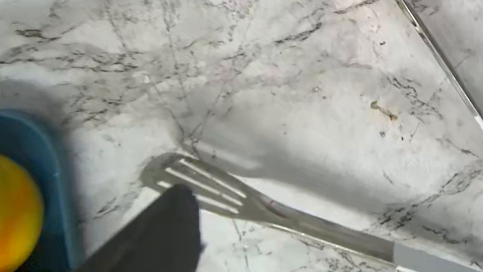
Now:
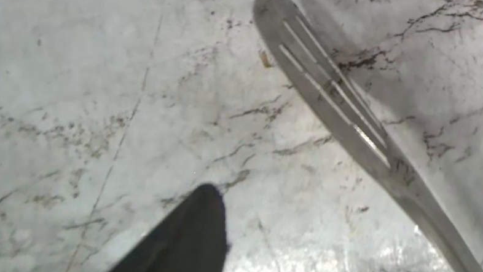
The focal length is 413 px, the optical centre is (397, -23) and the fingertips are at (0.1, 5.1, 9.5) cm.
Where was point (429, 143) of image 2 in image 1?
[415, 5]
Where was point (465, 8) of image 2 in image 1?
out of view
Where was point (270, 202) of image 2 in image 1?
[332, 41]
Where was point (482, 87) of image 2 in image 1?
out of view
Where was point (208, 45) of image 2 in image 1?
out of view
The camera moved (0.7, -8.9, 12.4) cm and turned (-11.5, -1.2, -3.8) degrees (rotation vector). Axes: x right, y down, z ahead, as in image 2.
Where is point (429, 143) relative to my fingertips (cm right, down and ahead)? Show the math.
In image 1: (415, 5)
Lens distortion: small
With the camera's turn undone = (415, 5) rotated by (11.5, 1.2, 3.8) degrees = (425, -77)
Disparity in y = -77 - 143 = -220 px
Pixels from centre = -77 - (-23) = -54 px
Depth = (focal length × move down - pixels from centre × move ahead) / disparity = (413 × (-8.9) - (-54) × 12.4) / (-220) = (-3675.7 - (-669.6)) / (-220) = -3006.1 / (-220) = 13.7 cm
Right of the camera ≈ 1.1 cm
Down from the camera ≈ 5.2 cm
From the fingertips = (right, down, depth) - fingertips = (1.1, 5.2, 13.7) - (0.1, 5.1, 9.5) = (1.0, 0.1, 4.2) cm
Would the fingertips close on that exact spot? no
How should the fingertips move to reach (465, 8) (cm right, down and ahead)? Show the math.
In image 1: out of view, so can't triangulate
Estimated depth ≈ 13.7 cm
Right of the camera = (x - centre x) × depth / focal length = (465 - 397) × 13.7 / 413 = 2.3 cm
Down from the camera = (y - centre y) × depth / focal length = (8 - (-23)) × 13.7 / 413 = 1.0 cm
From the fingertips = (right, down, depth) - fingertips = (2.3, 1.0, 13.7) - (0.1, 5.1, 9.5) = (2.2, -4.1, 4.2) cm
Would the fingertips close on that exact spot? no
